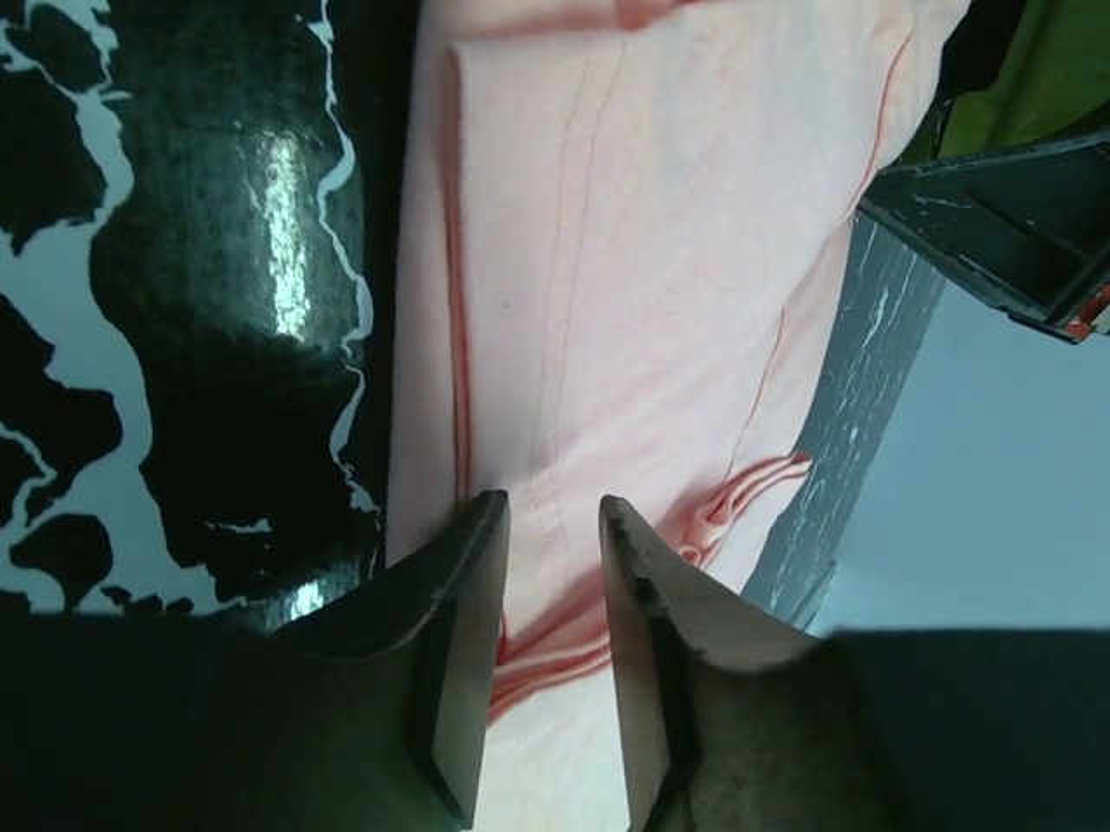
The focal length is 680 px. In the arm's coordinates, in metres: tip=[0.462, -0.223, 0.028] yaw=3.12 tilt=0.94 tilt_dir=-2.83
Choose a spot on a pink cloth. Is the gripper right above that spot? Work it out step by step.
Pink cloth: at (637, 174)
Where the gripper would land: (519, 494)
Error right in the image ≈ 0.036 m
Error up in the image ≈ 0.065 m
Image right, in the arm's axes = (cos(yaw), sin(yaw)) = (cos(3.12), sin(3.12)) = (-1.000, 0.022)
Image up, in the arm's axes = (-sin(yaw), cos(yaw)) = (-0.022, -1.000)
Move = error right × image right + error up × image up = 0.036 × (-1.000, 0.022) + 0.065 × (-0.022, -1.000) = (-0.037, -0.064) m
New position = tip + move = (0.462, -0.223) + (-0.037, -0.064) = (0.425, -0.287) m
Distance to move = √((-0.037)² + (-0.064)²) = 0.074 m
Lined up (within 0.02 m)? 0.074 ≥ 0.02, so no
